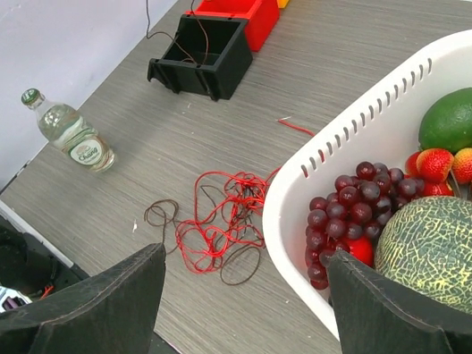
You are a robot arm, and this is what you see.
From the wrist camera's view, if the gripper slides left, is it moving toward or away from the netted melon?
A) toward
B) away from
B) away from
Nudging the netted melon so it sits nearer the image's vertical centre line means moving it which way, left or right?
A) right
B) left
B) left
